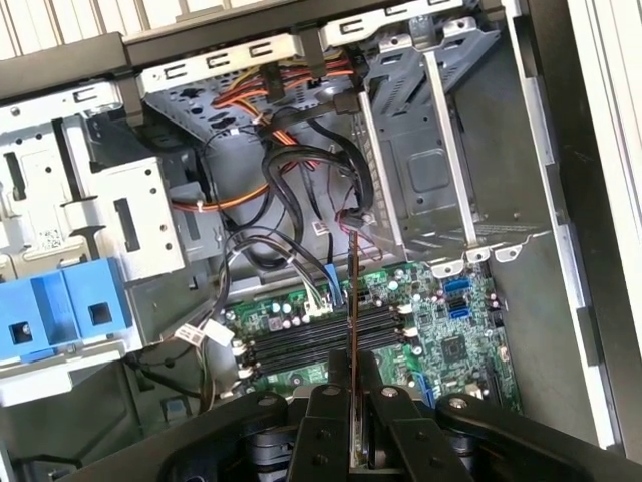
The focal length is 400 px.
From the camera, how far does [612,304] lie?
0.198m

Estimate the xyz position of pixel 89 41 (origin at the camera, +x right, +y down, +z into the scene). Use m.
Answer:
(-0.114, -0.100, 0.192)

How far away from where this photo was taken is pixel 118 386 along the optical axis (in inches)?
14.17

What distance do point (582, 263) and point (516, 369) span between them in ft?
0.640

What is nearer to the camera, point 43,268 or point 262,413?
point 262,413

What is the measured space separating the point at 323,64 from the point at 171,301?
0.175 metres

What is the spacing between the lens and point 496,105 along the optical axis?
0.272 meters

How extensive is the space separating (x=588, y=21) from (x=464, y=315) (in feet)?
0.956

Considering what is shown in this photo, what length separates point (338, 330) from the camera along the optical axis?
35.6 cm

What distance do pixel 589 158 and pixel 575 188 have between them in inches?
0.61

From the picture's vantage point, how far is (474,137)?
325 mm

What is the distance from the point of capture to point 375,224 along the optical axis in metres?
0.307

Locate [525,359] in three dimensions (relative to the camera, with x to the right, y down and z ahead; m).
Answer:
(0.173, 0.097, 0.334)

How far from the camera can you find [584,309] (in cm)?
20.4

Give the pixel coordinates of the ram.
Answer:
(353, 312)

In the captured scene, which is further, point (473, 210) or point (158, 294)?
point (473, 210)

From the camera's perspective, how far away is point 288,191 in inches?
11.73

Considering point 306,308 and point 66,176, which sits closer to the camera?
point 66,176

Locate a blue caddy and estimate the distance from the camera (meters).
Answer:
(65, 306), 0.208 meters
